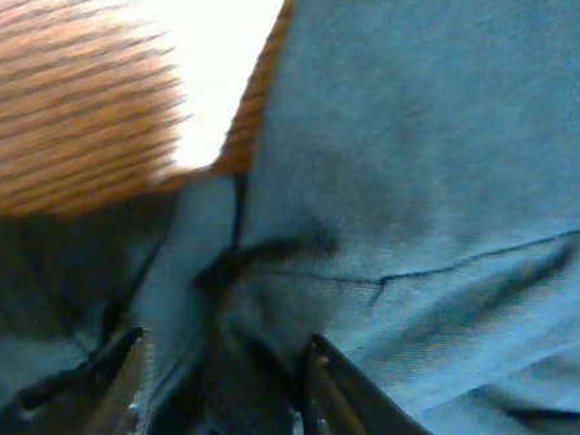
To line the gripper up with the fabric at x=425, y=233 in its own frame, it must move 1.2 centimeters up.
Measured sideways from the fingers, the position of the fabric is 5.6 centimeters to the right.
